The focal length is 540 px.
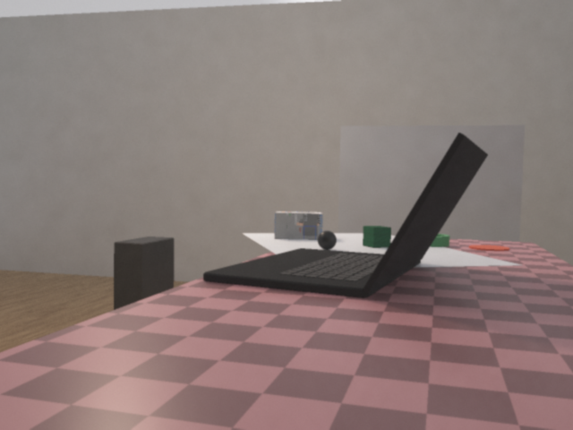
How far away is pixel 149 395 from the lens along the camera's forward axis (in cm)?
34.6

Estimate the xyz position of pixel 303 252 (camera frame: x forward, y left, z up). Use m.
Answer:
(0.996, -0.031, -0.069)

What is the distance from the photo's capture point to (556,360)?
1.400 ft

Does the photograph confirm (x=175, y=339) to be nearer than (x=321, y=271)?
Yes

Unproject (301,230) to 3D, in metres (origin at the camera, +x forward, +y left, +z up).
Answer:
(1.340, -0.037, -0.039)

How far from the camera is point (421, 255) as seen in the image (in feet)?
3.016

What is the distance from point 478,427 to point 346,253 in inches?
26.41

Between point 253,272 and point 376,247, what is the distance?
1.642 ft

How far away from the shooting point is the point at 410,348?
1.484 feet

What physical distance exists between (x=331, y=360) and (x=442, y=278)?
0.441 meters

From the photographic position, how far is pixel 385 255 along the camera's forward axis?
637mm

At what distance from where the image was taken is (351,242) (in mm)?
1303

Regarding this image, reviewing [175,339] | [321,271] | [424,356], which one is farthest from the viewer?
[321,271]

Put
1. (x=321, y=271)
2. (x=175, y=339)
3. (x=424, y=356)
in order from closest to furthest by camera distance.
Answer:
(x=424, y=356) < (x=175, y=339) < (x=321, y=271)

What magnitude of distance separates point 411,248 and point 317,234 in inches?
23.37

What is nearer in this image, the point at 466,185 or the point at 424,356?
the point at 424,356

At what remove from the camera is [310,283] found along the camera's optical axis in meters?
0.680

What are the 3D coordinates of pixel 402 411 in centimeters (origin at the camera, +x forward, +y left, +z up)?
(32.5, -7.0, -11.9)

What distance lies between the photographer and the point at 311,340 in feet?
1.547

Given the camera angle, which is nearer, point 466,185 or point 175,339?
point 175,339

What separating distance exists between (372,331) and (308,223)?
837 millimetres

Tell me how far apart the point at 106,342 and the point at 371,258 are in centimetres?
54.9

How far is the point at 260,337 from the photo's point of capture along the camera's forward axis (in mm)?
480
